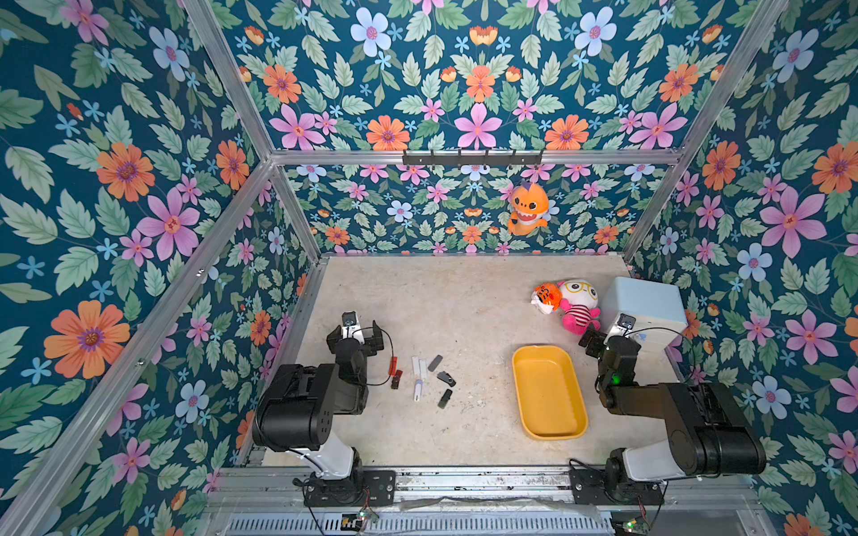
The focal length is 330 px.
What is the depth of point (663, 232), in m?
1.07
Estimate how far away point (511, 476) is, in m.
0.77
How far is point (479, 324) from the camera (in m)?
1.04
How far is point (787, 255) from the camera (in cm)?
67.8
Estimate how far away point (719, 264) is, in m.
0.85
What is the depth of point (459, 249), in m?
1.25
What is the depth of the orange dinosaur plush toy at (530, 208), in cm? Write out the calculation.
Edge pixels: (511, 208), (548, 208)
Real size ≈ 11.4 cm
Size in the image = 548 - 511 = 37 px
Depth = focal length · real size / size in the image = 330 · 11.4 / 37 = 101.7 cm
